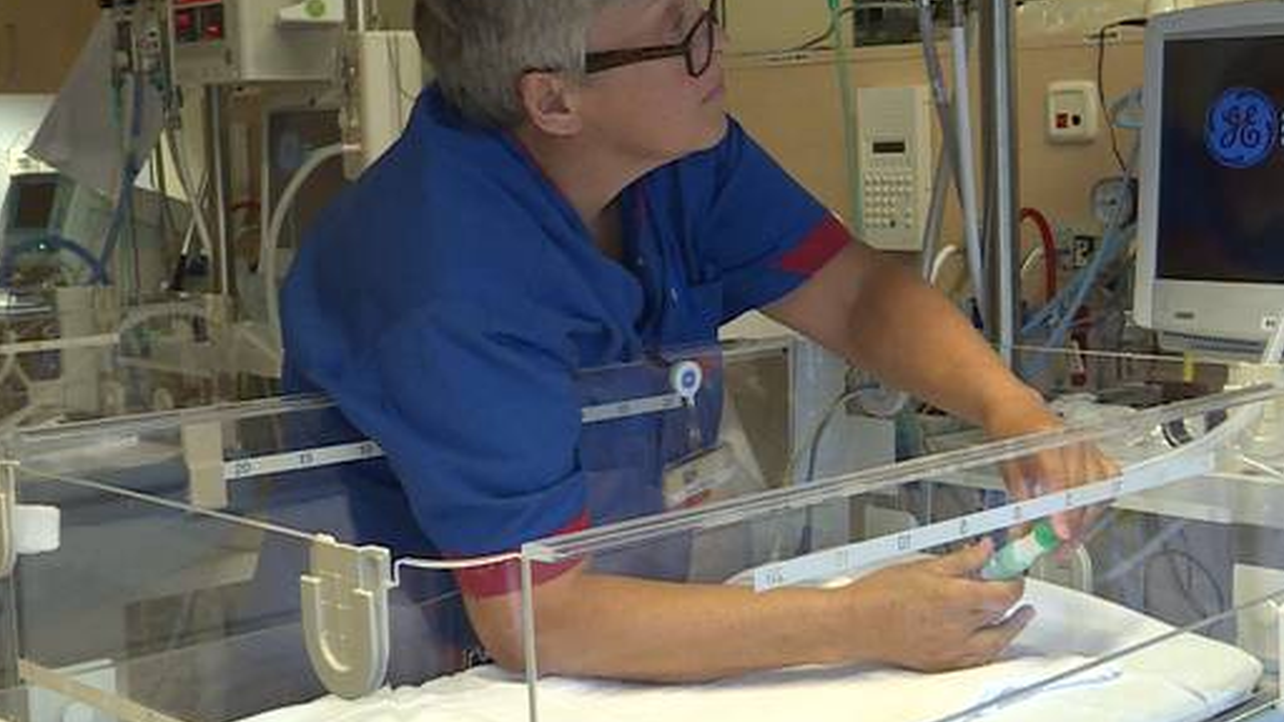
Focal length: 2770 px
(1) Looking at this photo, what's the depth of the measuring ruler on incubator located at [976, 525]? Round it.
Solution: 7 feet
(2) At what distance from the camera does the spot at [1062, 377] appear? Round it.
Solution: 8 feet
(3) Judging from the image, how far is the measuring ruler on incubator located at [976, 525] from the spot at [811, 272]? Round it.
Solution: 2 feet
